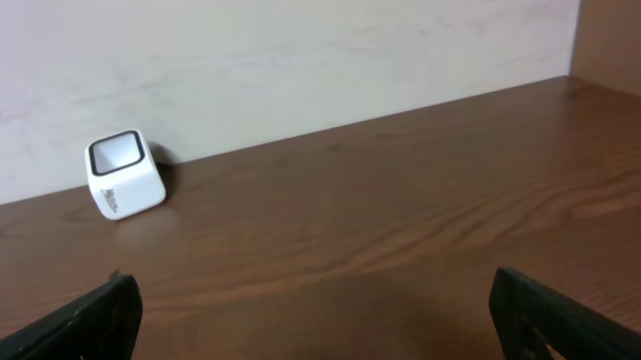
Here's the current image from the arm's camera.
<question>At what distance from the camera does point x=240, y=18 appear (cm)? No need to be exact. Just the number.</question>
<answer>52</answer>
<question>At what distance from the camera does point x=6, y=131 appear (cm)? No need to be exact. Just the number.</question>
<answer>54</answer>
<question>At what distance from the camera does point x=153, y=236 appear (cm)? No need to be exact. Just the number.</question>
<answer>43</answer>
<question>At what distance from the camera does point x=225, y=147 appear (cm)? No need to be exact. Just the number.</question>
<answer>62</answer>
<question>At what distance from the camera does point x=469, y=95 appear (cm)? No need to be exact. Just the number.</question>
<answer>66</answer>
